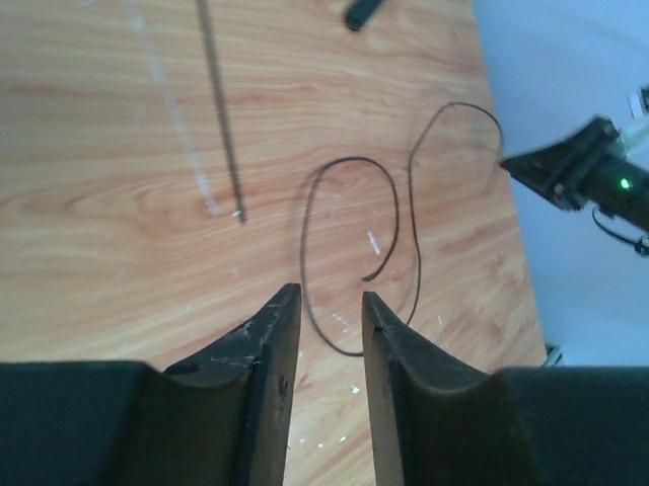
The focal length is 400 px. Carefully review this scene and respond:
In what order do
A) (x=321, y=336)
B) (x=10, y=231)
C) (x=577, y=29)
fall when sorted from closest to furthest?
(x=10, y=231), (x=321, y=336), (x=577, y=29)

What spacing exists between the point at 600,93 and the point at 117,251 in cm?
71.0

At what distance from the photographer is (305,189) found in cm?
35.5

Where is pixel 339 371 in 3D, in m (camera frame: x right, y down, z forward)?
(0.008, 0.113, 0.358)

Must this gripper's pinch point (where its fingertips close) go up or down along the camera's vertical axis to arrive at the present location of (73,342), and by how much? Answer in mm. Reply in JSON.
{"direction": "down", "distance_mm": 36}

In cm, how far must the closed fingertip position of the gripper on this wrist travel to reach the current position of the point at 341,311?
22.2

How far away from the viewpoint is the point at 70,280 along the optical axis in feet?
0.739

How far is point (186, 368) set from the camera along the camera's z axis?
73mm

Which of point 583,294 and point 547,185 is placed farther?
point 583,294

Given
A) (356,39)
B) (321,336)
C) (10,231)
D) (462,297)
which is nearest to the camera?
(10,231)

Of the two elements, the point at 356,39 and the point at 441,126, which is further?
the point at 441,126

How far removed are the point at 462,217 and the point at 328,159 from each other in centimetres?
24.9

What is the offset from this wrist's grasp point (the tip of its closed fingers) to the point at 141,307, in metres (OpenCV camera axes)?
(-0.119, 0.020, 0.101)

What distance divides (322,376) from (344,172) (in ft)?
0.633

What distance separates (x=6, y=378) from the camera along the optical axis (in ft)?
0.108

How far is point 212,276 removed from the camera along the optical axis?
11.24 inches

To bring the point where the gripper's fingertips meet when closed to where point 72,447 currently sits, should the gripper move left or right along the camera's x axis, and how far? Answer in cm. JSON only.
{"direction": "left", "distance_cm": 1.9}

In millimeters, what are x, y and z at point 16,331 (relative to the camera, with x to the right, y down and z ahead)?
(-166, 45, 206)

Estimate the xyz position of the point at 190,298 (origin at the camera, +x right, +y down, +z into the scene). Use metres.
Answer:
(-0.097, 0.036, 0.272)

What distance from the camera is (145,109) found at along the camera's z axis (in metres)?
0.266

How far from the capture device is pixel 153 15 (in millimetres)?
276

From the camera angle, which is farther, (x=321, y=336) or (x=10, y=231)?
(x=321, y=336)

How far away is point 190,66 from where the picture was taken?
0.956 feet

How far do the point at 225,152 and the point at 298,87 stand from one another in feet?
0.354

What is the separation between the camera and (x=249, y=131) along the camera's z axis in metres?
0.321

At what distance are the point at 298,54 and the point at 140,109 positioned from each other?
6.63 inches

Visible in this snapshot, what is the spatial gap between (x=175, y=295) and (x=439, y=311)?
32.0cm
